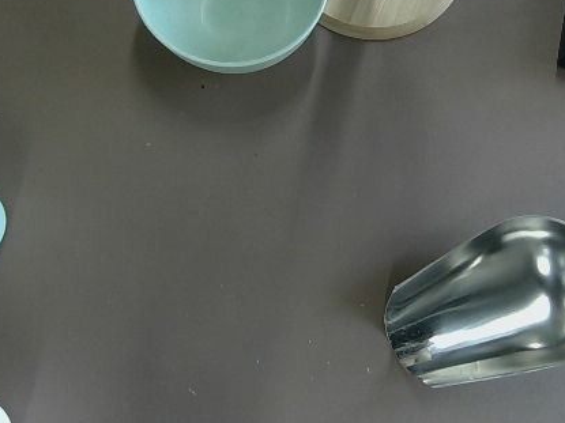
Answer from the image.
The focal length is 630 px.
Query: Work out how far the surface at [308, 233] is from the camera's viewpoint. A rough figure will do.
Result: 45cm.
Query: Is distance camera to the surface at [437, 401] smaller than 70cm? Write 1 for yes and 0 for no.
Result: 1
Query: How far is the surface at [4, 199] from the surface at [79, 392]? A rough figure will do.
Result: 14cm.
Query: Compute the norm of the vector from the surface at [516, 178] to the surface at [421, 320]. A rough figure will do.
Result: 13cm.
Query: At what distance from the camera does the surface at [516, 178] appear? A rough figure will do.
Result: 46cm.
